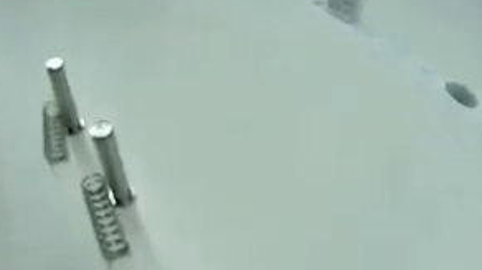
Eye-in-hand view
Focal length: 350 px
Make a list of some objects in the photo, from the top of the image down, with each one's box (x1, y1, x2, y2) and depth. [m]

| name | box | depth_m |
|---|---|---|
| metal spring | [43, 100, 68, 163] | 0.225 |
| metal spring | [81, 173, 129, 262] | 0.180 |

